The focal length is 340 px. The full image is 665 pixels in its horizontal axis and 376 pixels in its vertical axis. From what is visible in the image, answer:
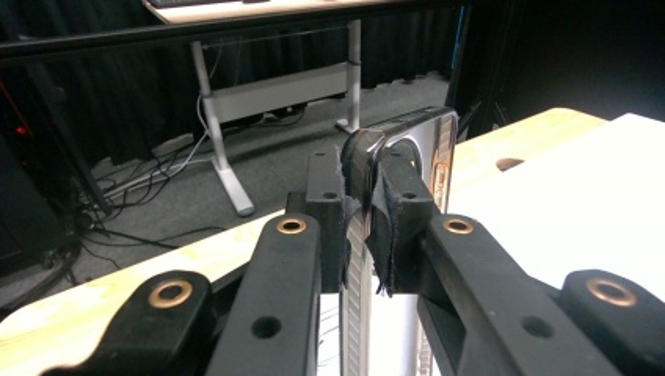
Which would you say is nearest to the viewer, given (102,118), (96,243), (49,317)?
(49,317)

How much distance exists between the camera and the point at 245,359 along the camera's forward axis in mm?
47

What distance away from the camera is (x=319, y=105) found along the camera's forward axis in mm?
2295

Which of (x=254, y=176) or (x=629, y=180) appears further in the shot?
(x=254, y=176)

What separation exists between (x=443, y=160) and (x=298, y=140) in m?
1.800

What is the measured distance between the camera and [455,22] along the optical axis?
2472 millimetres

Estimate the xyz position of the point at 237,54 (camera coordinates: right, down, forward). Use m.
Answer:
(-0.490, -0.696, 1.756)

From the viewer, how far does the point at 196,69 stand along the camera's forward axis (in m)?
1.351

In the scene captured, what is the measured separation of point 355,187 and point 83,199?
1713mm

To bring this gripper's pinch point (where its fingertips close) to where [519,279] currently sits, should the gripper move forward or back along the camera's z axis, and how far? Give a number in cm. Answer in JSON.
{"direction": "back", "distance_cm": 5.2}

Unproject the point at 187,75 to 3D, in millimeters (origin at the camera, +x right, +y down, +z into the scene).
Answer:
(-748, -581, 1750)

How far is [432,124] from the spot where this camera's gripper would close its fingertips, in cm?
3.6

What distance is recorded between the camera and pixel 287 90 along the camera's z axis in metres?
1.661

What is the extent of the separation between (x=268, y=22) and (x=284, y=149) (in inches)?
37.80

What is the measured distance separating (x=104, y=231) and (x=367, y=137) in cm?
155.3

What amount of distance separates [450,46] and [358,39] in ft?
4.185

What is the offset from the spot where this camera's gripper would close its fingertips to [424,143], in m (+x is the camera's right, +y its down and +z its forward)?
(0.023, -0.018, 0.010)

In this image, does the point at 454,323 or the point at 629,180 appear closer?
the point at 454,323

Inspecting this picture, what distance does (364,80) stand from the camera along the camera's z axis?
2.359 m

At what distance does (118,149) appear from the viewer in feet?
5.588

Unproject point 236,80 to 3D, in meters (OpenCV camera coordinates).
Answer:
(-0.514, -0.577, 1.817)

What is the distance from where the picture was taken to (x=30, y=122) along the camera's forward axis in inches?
40.82

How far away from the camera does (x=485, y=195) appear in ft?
1.191

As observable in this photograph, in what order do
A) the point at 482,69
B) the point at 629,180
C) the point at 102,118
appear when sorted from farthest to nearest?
the point at 102,118, the point at 482,69, the point at 629,180

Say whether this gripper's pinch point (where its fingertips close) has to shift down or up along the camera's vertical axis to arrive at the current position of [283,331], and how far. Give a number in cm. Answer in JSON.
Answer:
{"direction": "down", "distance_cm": 1.9}

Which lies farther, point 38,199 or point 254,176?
point 254,176

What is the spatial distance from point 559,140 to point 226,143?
5.506 ft
